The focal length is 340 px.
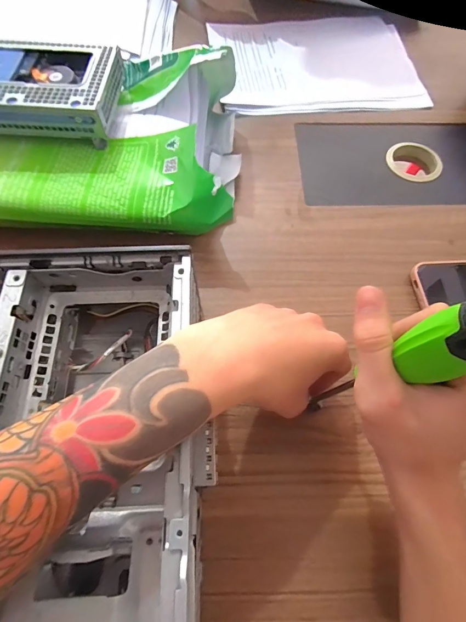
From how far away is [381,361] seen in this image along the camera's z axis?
17.3 centimetres

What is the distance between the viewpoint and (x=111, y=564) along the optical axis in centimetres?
22.5

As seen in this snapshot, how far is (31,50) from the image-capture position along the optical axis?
362mm

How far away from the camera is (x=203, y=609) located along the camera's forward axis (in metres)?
0.240

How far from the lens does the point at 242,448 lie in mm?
285

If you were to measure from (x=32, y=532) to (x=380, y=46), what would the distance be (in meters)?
0.758

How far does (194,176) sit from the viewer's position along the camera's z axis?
322mm

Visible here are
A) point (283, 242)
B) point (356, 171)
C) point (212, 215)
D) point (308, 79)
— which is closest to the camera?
point (212, 215)

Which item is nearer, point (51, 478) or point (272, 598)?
point (51, 478)

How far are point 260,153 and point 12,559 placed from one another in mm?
450

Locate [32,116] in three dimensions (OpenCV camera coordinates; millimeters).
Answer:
(-197, -191, 328)

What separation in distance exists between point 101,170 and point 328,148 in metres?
0.293

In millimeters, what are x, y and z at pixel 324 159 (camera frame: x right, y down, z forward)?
(120, -199, 439)

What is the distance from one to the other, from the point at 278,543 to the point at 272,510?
2.2cm

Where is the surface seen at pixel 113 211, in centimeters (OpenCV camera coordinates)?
(-11.5, -9.6, 32.3)

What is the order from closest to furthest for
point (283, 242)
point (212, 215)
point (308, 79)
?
1. point (212, 215)
2. point (283, 242)
3. point (308, 79)

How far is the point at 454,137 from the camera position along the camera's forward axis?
0.468 m

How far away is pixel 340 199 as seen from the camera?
410 millimetres

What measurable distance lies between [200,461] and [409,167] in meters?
0.442

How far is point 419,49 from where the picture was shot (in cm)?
57.2

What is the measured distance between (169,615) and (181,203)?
29.9cm

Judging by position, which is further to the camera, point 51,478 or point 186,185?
point 186,185

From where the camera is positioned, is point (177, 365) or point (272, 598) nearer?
point (177, 365)
